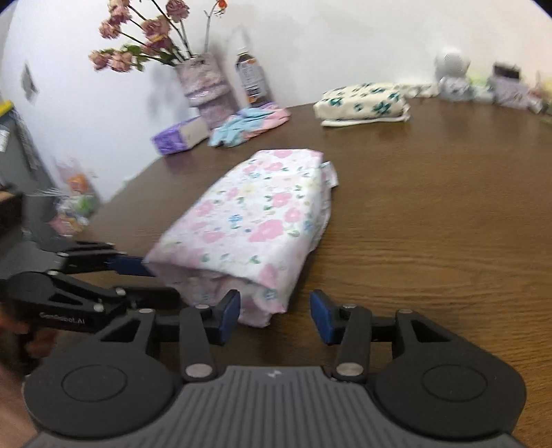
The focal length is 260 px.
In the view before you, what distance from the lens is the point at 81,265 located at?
188mm

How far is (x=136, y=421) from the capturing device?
36 millimetres

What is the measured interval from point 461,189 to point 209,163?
1.446ft

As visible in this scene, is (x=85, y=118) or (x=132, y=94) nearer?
(x=132, y=94)

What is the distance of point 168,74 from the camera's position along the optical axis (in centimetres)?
75.9

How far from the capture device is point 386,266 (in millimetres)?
186

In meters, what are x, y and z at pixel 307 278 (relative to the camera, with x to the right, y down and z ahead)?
(0.026, 0.037, 0.204)

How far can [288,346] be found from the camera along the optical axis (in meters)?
0.164

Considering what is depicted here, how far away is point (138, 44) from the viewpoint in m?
0.572

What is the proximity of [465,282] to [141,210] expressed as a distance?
488 millimetres

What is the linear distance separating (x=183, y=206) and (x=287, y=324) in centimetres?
27.6

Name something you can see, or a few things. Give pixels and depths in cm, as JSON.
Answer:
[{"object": "blue-pink garment", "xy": [248, 123], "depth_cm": 54.0}]

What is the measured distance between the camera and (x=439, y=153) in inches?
11.10

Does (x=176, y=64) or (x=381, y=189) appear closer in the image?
(x=381, y=189)

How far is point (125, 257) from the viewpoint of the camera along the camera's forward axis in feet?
0.682

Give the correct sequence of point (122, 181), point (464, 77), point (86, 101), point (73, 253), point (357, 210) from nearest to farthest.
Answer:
point (73, 253) → point (357, 210) → point (464, 77) → point (86, 101) → point (122, 181)

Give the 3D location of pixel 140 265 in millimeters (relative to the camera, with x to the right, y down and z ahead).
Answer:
(-122, 29, 209)

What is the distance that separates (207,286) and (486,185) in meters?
0.295
